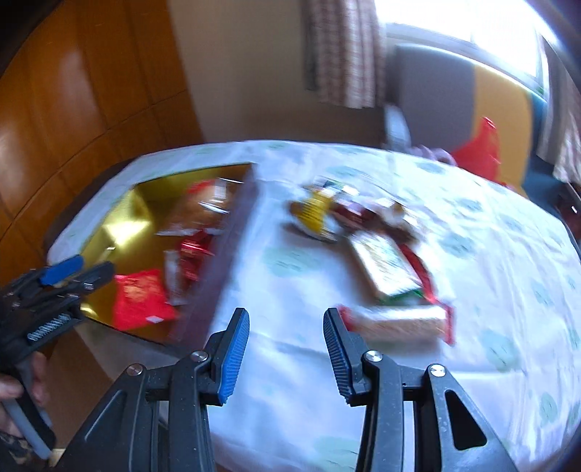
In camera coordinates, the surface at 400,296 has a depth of 0.196 metres.
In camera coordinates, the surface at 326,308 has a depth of 0.211 metres.
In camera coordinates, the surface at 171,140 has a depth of 1.355 metres.
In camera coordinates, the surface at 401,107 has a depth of 0.740 metres.
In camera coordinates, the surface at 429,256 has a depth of 0.219 metres.
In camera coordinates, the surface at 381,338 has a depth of 0.168 metres.
